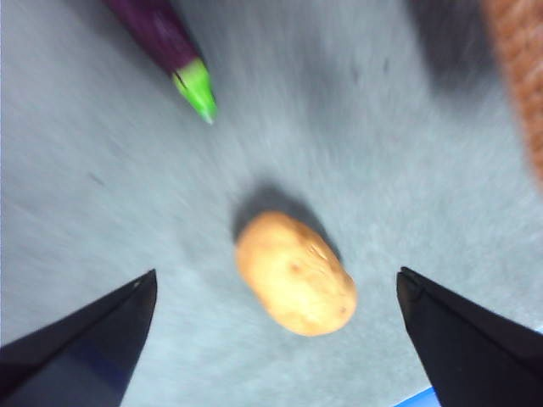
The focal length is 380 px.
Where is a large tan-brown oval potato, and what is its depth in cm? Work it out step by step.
Position in the image: (295, 273)
Edges: (254, 218), (335, 331)
Span in pixels = sqrt((335 - 254)**2 + (331 - 218)**2) = 139 px
Physical span ~ 9.1 cm
Depth = focal length * physical span / span in pixels = 380 * 9.1 / 139 = 24.9 cm
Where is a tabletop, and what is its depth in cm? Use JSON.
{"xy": [102, 195], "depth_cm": 26.1}
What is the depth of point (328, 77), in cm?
28.0
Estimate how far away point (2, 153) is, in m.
0.25
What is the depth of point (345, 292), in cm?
24.9
